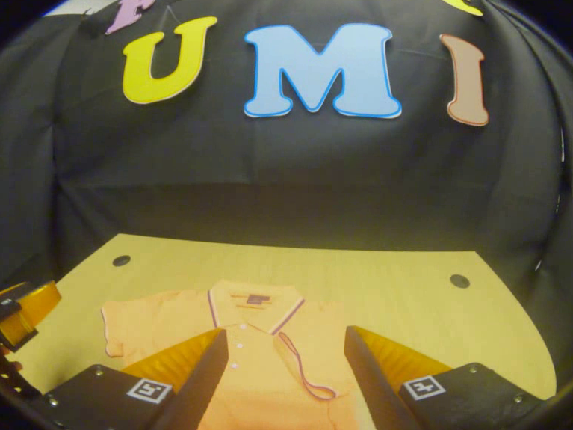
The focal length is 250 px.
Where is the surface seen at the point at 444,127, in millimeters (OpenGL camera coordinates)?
(369, 241, -439)

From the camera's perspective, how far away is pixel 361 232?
56.7 cm

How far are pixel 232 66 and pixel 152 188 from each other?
423 mm

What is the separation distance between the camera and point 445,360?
0.246 meters

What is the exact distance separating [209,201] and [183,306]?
0.306m

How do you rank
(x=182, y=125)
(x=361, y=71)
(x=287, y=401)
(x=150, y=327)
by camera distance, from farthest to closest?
(x=182, y=125) → (x=361, y=71) → (x=150, y=327) → (x=287, y=401)

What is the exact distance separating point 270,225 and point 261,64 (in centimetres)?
44.6

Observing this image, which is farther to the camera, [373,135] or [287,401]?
[373,135]

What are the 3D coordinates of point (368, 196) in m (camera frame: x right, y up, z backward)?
(0.191, 0.051, -0.532)

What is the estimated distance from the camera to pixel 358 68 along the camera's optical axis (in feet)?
1.387

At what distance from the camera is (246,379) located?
0.253m

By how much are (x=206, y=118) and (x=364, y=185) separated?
0.413 m

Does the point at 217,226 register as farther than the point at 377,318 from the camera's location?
Yes

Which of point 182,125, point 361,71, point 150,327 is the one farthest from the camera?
point 182,125

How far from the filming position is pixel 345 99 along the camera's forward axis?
45.8cm

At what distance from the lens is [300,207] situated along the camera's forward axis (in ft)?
1.837

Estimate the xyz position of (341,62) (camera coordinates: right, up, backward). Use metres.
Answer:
(0.123, 0.390, -0.423)

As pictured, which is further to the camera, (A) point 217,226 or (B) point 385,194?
(A) point 217,226

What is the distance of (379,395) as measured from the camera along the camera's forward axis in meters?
0.069

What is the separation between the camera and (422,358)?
8.5 centimetres

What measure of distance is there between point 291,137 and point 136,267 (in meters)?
0.506

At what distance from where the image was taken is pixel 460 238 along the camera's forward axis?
53.2 cm

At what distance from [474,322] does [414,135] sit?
465mm
